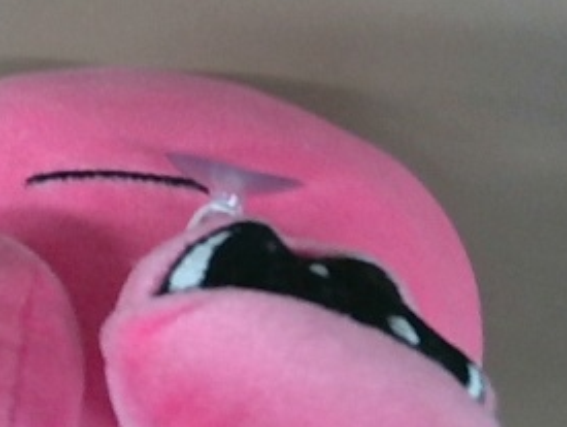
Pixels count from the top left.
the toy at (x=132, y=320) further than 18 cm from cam no
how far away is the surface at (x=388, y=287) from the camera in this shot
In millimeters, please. 155 mm
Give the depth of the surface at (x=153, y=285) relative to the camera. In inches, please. 5.4 in
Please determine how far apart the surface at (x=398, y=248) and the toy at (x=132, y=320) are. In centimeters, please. 9.7 cm
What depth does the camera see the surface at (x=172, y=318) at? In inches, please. 5.1 in
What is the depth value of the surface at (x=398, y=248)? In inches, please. 8.3 in
